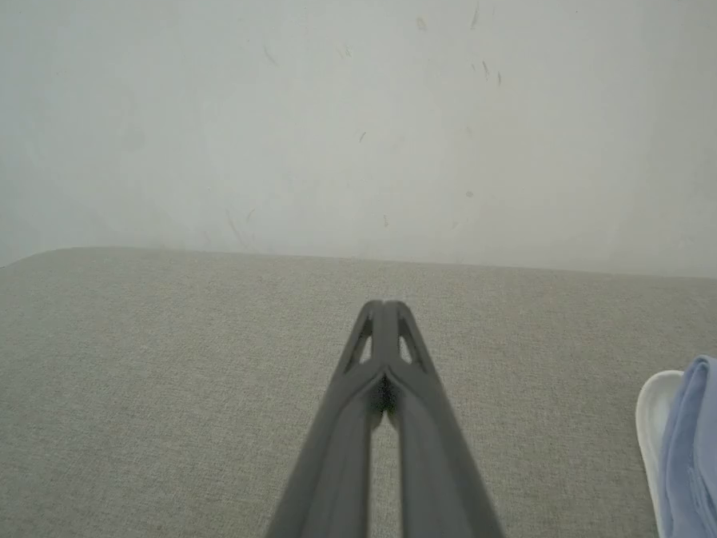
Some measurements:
1. Is the spot at pixel 3,422 located more distant from the camera compared to the spot at pixel 203,6? (Y/N)
N
2. Is the camera more than 0.9 metres away from the spot at pixel 710,209? (Y/N)
N
3. Estimate how far from the lens the spot at pixel 713,331 is. Use metres. Leave out the unit.
0.328
4. distance from camera to the spot at pixel 368,142 (metres)? Leave out the unit.
0.567
5. how far away is the spot at pixel 40,229 from the camera in this shot
Use metres. Leave out the unit.
0.831
6. Estimate the camera's range to the spot at pixel 180,474. Use metres. Leave out the unit.
0.249
7. In three-dimensional space, how far apart are the spot at pixel 3,422 and the spot at pixel 710,209 (metres)? Leave out the unit.
0.810
